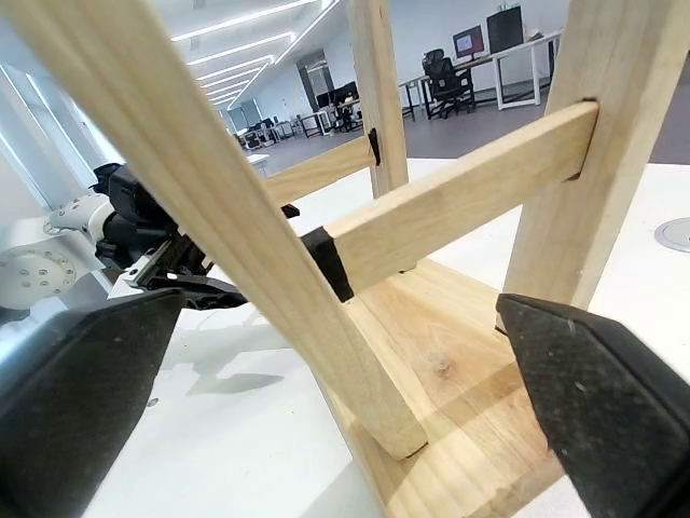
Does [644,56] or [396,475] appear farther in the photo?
[396,475]

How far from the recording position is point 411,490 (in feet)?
0.47

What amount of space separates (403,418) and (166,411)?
0.737 ft

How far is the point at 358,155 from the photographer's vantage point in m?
0.26

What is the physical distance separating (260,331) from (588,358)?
295 millimetres

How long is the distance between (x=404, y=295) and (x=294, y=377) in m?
0.11

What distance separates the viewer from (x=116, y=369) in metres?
0.07

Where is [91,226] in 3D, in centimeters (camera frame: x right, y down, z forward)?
(-20.5, -4.2, 26.6)

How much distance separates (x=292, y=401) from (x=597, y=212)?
203 millimetres

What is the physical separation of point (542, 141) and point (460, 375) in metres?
0.13

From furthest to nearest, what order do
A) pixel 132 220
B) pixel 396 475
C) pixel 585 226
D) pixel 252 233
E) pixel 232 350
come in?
pixel 232 350 → pixel 132 220 → pixel 396 475 → pixel 585 226 → pixel 252 233

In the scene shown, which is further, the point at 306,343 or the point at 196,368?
the point at 196,368

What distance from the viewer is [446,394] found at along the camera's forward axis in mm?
171

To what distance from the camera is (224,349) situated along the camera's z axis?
1.047ft

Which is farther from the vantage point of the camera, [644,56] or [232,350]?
[232,350]

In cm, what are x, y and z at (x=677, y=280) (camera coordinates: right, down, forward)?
(22.9, 0.1, 22.2)

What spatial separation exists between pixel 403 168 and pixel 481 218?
16.1cm

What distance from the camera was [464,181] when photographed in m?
0.09

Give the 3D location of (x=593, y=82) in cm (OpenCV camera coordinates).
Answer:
(7.1, -5.6, 9.3)

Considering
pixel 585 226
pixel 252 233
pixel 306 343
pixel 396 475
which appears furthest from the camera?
pixel 396 475

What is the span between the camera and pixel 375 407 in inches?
4.50

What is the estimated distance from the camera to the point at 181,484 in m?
0.20

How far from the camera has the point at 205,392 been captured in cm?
27.0
